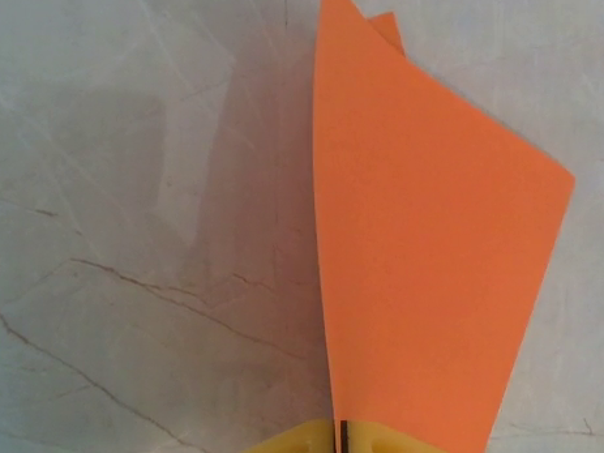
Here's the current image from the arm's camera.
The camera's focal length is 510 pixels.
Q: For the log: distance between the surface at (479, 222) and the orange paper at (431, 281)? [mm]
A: It's about 19 millimetres.
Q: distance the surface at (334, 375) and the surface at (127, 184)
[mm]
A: Around 58 millimetres, point to point.
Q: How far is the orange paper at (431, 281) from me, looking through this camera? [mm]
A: About 118 millimetres from the camera.
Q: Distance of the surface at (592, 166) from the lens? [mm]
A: I'd estimate 137 millimetres.
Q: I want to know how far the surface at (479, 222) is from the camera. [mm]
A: Around 121 millimetres.
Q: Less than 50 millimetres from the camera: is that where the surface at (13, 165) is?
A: No
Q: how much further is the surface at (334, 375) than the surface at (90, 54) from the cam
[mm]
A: About 24 millimetres further away.
